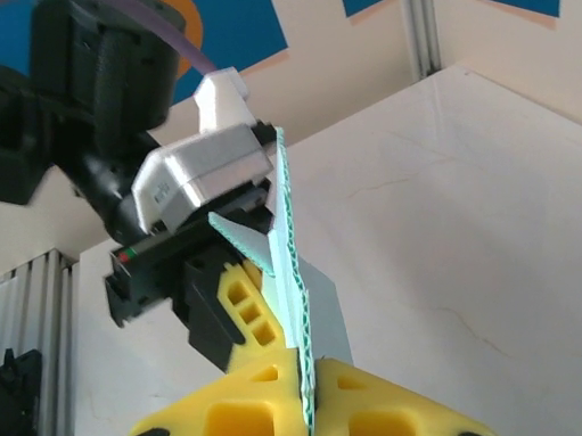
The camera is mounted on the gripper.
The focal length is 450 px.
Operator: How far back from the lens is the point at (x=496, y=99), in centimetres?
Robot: around 65.1 cm
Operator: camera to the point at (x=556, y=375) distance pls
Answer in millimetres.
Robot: around 363 mm
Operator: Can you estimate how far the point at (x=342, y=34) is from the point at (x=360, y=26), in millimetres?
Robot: around 35 mm
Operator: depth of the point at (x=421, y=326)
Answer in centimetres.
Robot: around 43.6 cm
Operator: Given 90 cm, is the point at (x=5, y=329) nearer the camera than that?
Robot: yes
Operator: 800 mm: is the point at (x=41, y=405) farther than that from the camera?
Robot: no
